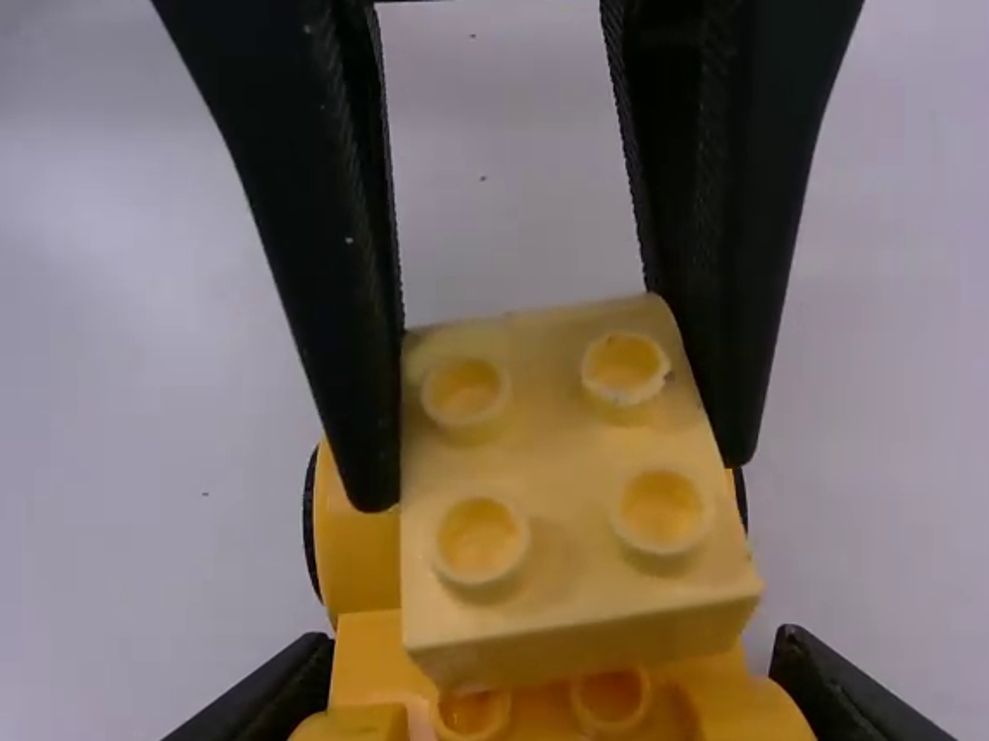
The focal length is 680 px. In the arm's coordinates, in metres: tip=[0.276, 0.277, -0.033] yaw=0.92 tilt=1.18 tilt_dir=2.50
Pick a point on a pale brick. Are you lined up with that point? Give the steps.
Pale brick: pixel (557, 493)
Where the gripper would land, going straight down: (553, 669)
Offset right in the image: about 0.001 m
Offset up in the image: about 0.003 m
Image right, in the arm's axes = (cos(yaw), sin(yaw)) = (cos(0.92), sin(0.92)) = (0.606, 0.796)
Image up, in the arm's axes = (-sin(yaw), cos(yaw)) = (-0.796, 0.606)
Move = offset right * image right + offset up * image up = 0.001 * (0.606, 0.796) + 0.003 * (-0.796, 0.606) = (-0.002, 0.003) m
Target = tip + move = (0.276, 0.277) + (-0.002, 0.003) = (0.274, 0.280) m
Length of the move = sqrt((-0.002)^2 + 0.003^2) = 0.004 m
Lined up (within 0.02 m)? 0.004 < 0.02, so yes
